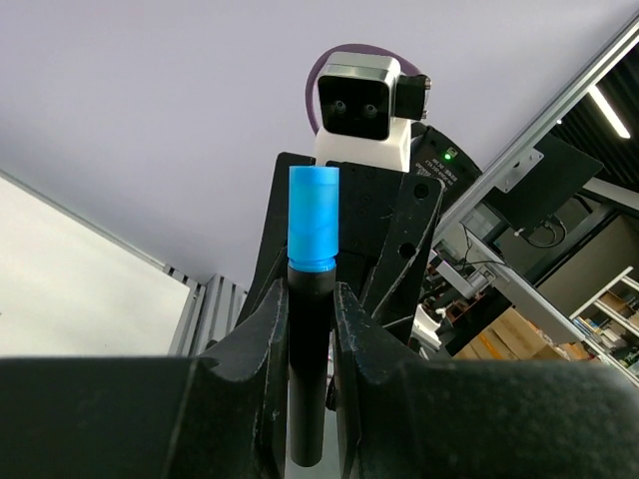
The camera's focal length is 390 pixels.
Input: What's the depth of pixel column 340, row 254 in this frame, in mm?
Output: 227
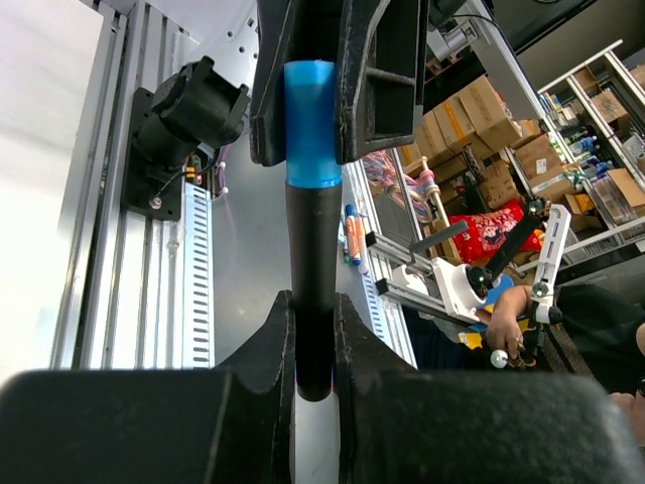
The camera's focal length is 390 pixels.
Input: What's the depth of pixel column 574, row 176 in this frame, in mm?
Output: 3259
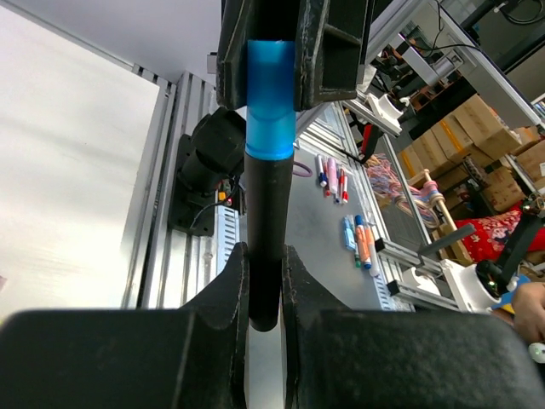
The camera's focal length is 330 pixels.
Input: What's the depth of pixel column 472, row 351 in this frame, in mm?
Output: 32
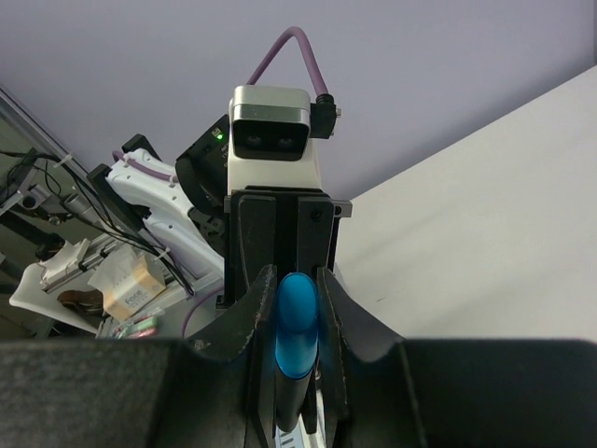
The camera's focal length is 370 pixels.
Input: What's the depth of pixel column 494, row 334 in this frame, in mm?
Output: 460
